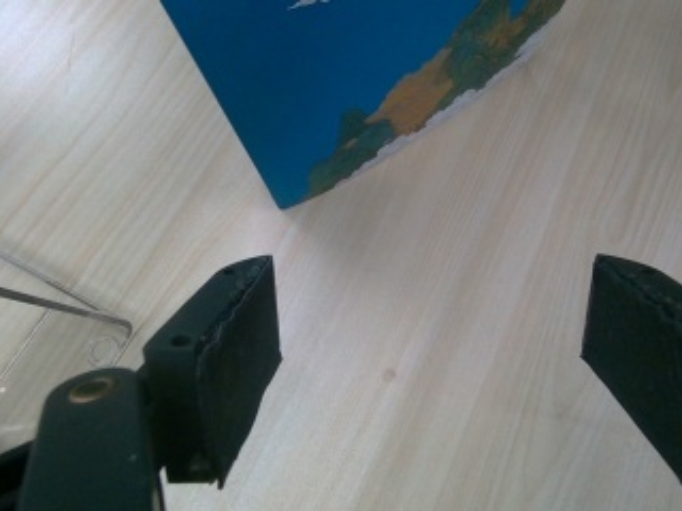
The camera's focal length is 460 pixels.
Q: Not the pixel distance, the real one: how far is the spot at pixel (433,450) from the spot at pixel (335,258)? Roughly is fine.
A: 11cm
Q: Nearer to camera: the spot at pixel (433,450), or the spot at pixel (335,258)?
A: the spot at pixel (433,450)
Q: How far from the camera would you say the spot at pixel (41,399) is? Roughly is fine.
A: 24cm
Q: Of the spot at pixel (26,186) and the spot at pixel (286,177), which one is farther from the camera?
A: the spot at pixel (26,186)
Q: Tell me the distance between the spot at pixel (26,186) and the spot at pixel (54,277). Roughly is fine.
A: 6cm
